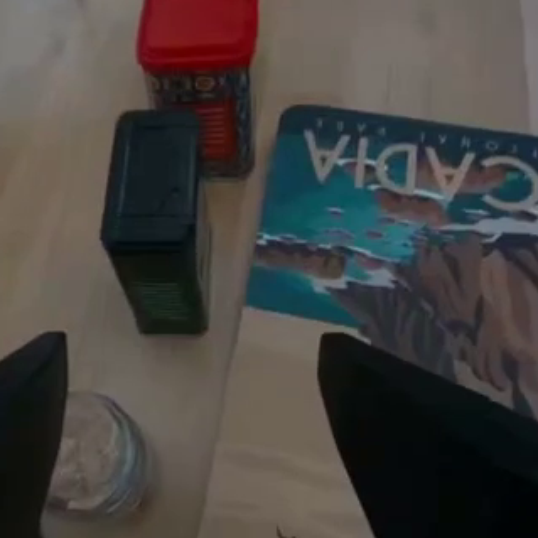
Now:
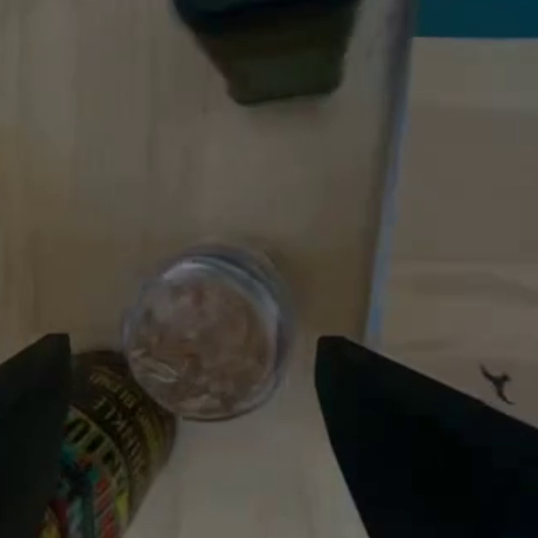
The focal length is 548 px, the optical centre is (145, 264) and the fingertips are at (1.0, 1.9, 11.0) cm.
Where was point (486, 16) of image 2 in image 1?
[284, 302]
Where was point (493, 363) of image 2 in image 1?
[285, 527]
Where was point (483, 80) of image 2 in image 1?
[281, 336]
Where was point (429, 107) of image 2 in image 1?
[252, 347]
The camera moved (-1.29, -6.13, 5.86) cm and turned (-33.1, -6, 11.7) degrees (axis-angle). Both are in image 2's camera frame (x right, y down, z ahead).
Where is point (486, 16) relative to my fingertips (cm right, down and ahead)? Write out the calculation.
Same point in image 1: (284, 302)
Lens distortion: small
With the camera's turn undone = (284, 302) rotated by (33.1, 6, -11.7) degrees = (345, -90)
Disparity in x = 345 - 486 = -141 px
Pixels from centre = 345 - 145 = 200 px
Depth = (focal length * move right - pixels from centre * move ahead) / disparity = (548 * (-1.29) - 200 * 5.86) / (-141) = (-706.92 - 1172) / (-141) = -1878.92 / (-141) = 13.3 cm
Right of the camera = (x - centre x) * depth / focal length = (486 - 145) * 13.3 / 548 = 8.3 cm
Down from the camera = (y - centre y) * depth / focal length = (16 - 264) * 13.3 / 548 = -6.0 cm
From the fingertips = (right, down, depth) - fingertips = (8.3, -6.0, 13.3) - (1.0, 1.9, 11.0) = (7.3, -7.9, 2.3) cm
Between the fingers? no
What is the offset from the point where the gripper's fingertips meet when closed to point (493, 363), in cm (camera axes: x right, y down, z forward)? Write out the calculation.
Same point in image 1: (285, 527)
Lens distortion: small
With the camera's turn undone = (285, 527) rotated by (33.1, 6, -11.7) degrees = (352, 159)
Disparity in y = 159 - 363 = -204 px
Pixels from centre = 159 - 264 = -105 px
Depth = (focal length * move down - pixels from centre * move ahead) / disparity = (548 * (-6.13) - (-105) * 5.86) / (-204) = (-3359.24 - (-615.3)) / (-204) = -2743.94 / (-204) = 13.5 cm
Right of the camera = (x - centre x) * depth / focal length = (493 - 145) * 13.5 / 548 = 8.6 cm
Down from the camera = (y - centre y) * depth / focal length = (363 - 264) * 13.5 / 548 = 2.4 cm
From the fingertips = (right, down, depth) - fingertips = (8.6, 2.4, 13.5) - (1.0, 1.9, 11.0) = (7.6, 0.5, 2.5) cm
Between the fingers? no
